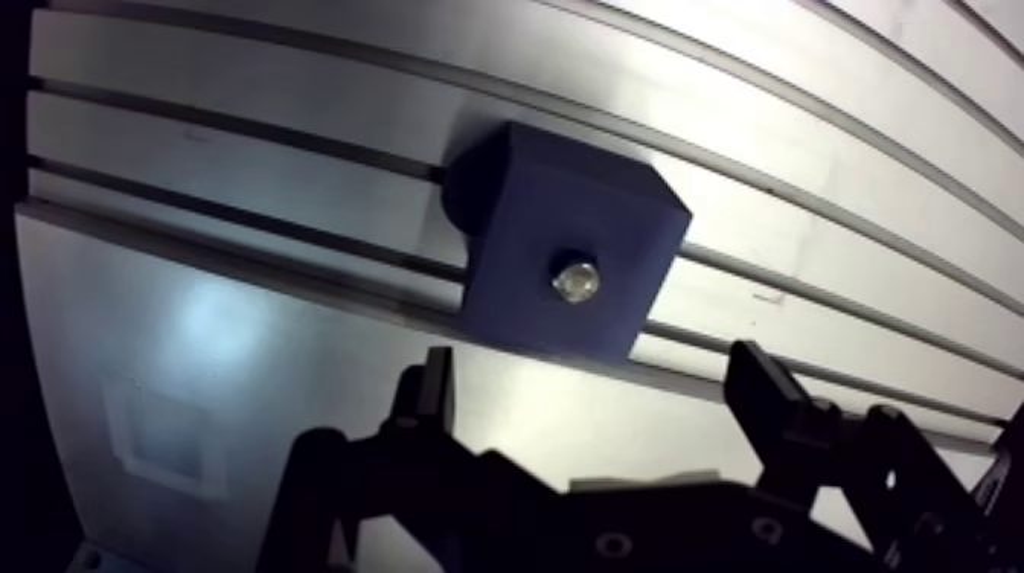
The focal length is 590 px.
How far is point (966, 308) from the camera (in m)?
0.310
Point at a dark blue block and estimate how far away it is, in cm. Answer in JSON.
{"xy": [556, 201], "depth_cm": 21.3}
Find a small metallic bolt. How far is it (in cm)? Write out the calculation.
Location: (578, 279)
Endpoints: (560, 295), (595, 268)
Span in pixels = sqrt((595 - 560)^2 + (295 - 268)^2) = 44 px
True span ≈ 1.7 cm
Depth = focal length * true span / span in pixels = 590 * 1.7 / 44 = 22.8 cm
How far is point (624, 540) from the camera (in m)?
0.082
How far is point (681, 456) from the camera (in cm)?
35.4
